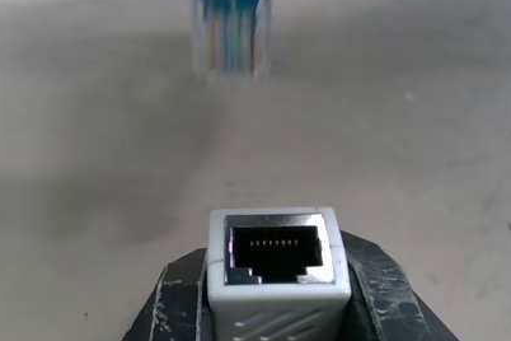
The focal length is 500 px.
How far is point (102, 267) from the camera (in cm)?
11.3
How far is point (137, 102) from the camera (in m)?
0.156
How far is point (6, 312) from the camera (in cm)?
10.5
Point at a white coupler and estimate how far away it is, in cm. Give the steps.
Position in the image: (272, 297)
Edge pixels: (210, 305), (347, 302)
Apparent size = √((347 - 210)² + (305 - 302)²) = 137 px
Real size ≈ 2.0 cm
Distance from the camera = focal length · real size / apparent size = 500 · 2.0 / 137 = 7.3 cm
